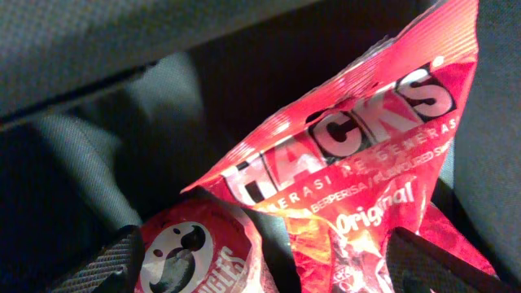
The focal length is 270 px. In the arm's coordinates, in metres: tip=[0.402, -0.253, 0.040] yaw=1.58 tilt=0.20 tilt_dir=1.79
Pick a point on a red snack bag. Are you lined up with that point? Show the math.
Red snack bag: pixel (334, 168)
Going straight down, the gripper lands at: (243, 178)
Offset right in the image ≈ 0.027 m
Offset up in the image ≈ 0.025 m
Image right, in the arm's axes = (cos(yaw), sin(yaw)) = (cos(1.58), sin(1.58)) = (-0.009, 1.000)
Image up, in the arm's axes = (-sin(yaw), cos(yaw)) = (-1.000, -0.009)
Move = offset right × image right + offset up × image up = 0.027 × (-0.009, 1.000) + 0.025 × (-1.000, -0.009) = (-0.025, 0.027) m
New position = tip + move = (0.402, -0.253) + (-0.025, 0.027) = (0.377, -0.226) m
Length of the move = √((-0.025)² + 0.027²) = 0.037 m
Lined up (within 0.02 m)? 0.037 ≥ 0.02, so no
